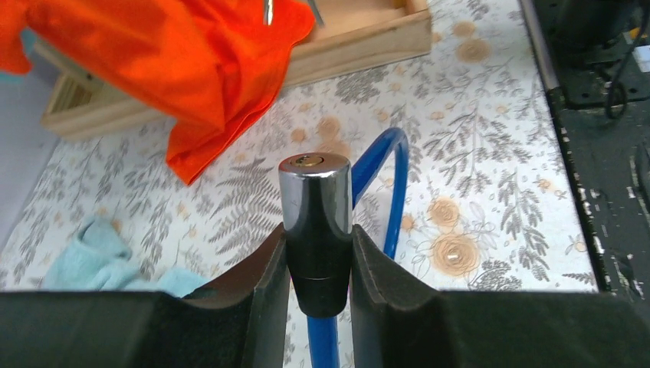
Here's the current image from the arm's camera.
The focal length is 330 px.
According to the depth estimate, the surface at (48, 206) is 47.4 cm from the camera.
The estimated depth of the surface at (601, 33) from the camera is 33.5 cm.
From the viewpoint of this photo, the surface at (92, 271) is 35.6 cm away.
